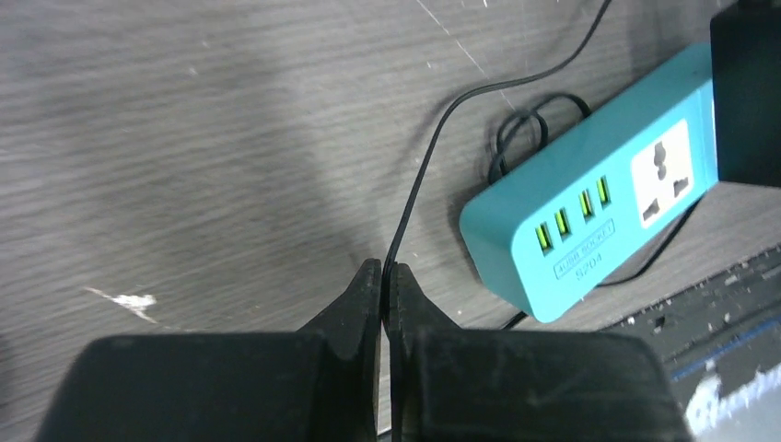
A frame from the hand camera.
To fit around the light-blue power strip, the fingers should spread 6 cm.
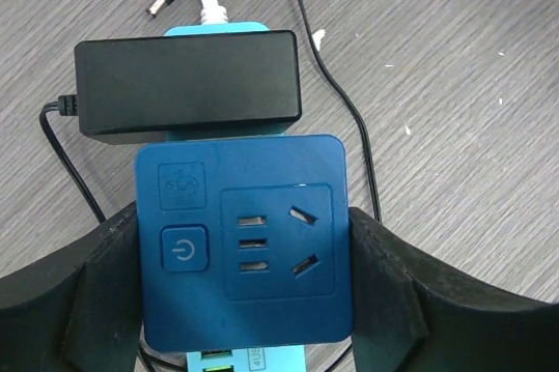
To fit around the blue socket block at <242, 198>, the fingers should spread 6 cm.
